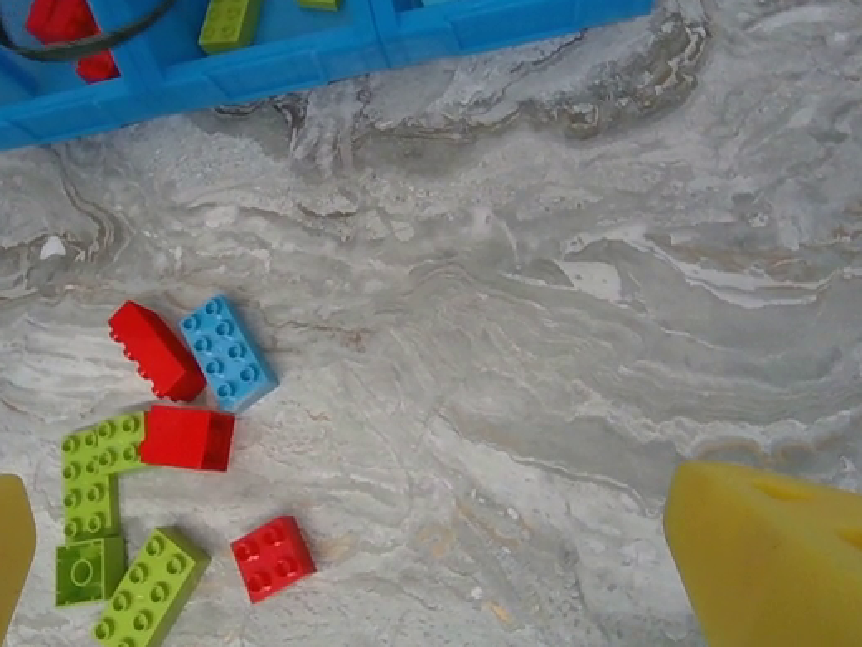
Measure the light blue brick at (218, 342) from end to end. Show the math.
Physical span ≈ 6.6 cm
Endpoints: (198, 309), (253, 401)
Apparent span = √((253 − 198)² + (401 − 309)²) = 107 px
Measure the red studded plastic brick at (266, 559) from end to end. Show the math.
Physical span ≈ 3.6 cm
Endpoints: (240, 573), (304, 541)
Apparent span = √((304 − 240)² + (573 − 541)²) = 72 px
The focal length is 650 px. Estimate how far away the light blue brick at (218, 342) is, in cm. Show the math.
Distance from the camera = focal length × physical span ÷ apparent span = 650 × 6.6 ÷ 107 = 40.1 cm
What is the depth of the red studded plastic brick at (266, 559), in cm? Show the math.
Distance from the camera = focal length × physical span ÷ apparent span = 650 × 3.6 ÷ 72 = 32.5 cm
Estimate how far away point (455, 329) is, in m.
0.36
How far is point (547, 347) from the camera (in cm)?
34.3
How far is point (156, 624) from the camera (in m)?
0.33
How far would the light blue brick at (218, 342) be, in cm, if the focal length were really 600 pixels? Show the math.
Distance from the camera = focal length × physical span ÷ apparent span = 600 × 6.6 ÷ 107 = 37.0 cm
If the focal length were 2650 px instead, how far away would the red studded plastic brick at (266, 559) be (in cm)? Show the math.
Distance from the camera = focal length × physical span ÷ apparent span = 2650 × 3.6 ÷ 72 = 132.5 cm
